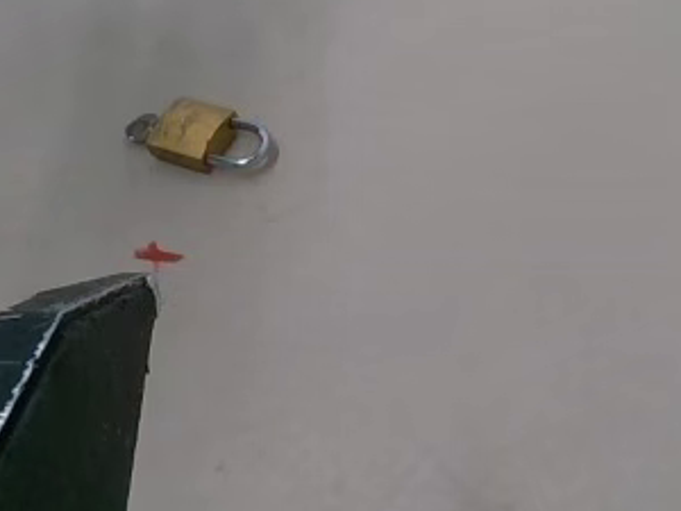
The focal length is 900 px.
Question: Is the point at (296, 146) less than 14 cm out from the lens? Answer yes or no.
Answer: no

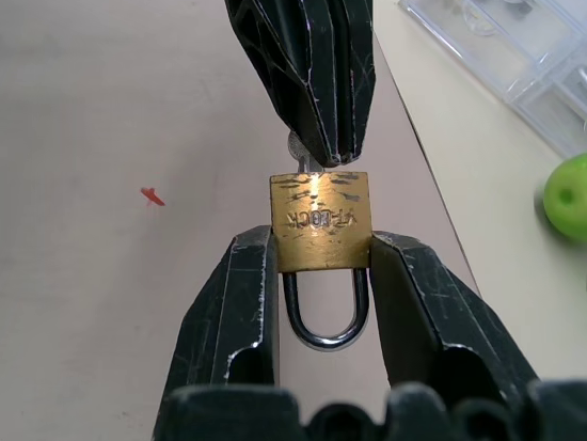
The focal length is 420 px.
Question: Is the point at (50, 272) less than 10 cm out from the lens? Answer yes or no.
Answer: no

